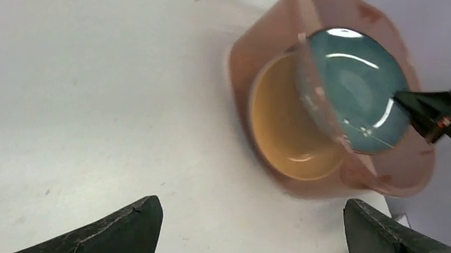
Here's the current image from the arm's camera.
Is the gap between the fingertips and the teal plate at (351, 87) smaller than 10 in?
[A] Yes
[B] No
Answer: B
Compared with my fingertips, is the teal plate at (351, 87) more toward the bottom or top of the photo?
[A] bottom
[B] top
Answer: B
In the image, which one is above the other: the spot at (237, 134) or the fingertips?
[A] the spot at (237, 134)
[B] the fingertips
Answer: A
